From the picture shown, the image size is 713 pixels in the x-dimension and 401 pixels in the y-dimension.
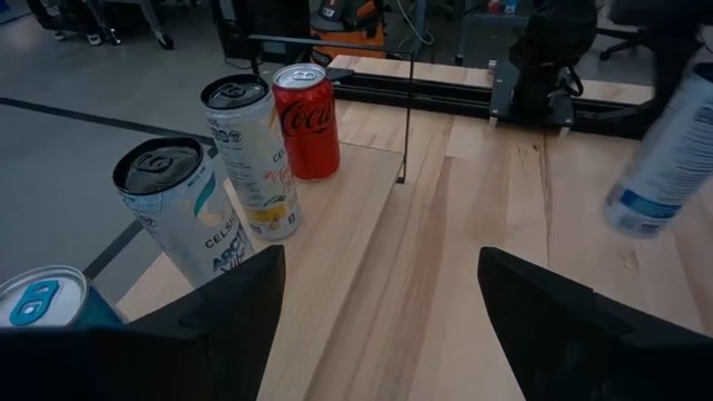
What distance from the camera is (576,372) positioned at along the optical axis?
0.07 m

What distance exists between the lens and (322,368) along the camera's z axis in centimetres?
32.4

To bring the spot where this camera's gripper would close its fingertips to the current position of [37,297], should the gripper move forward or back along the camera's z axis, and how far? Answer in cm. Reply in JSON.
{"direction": "forward", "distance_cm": 7.2}

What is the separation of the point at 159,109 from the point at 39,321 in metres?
2.68

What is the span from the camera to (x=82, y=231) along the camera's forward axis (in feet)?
5.47

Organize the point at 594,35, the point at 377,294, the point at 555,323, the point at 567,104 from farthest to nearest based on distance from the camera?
1. the point at 567,104
2. the point at 594,35
3. the point at 377,294
4. the point at 555,323

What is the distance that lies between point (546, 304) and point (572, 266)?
37.0 cm

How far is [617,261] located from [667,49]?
220 mm

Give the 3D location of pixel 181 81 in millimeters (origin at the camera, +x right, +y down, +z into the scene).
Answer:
(-1366, -941, 2752)

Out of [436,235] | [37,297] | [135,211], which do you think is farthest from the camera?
[436,235]

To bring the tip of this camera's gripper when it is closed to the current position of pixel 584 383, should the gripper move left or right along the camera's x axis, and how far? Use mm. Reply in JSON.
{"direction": "right", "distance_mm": 32}

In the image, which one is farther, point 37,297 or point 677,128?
point 677,128

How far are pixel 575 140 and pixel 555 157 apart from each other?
0.06 meters

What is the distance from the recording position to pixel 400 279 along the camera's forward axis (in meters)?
0.39

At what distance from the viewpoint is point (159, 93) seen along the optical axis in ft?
8.64

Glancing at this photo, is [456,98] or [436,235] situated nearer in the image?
[436,235]

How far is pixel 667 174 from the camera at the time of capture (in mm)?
307

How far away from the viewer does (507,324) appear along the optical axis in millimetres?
92

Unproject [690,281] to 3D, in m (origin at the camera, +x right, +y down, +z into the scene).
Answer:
(0.344, 0.080, 0.371)

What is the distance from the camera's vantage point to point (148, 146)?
235mm

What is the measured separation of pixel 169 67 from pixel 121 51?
72.1 centimetres

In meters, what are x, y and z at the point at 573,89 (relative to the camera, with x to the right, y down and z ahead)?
(0.337, -0.180, 0.562)

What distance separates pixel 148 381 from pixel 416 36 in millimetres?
3298

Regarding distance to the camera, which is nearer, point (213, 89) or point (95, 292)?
point (95, 292)

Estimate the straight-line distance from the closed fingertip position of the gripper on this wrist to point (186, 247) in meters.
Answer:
0.18

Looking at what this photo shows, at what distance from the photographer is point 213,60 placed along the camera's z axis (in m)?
3.00

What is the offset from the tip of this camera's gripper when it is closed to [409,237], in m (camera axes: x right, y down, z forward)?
(0.050, 0.021, 0.320)
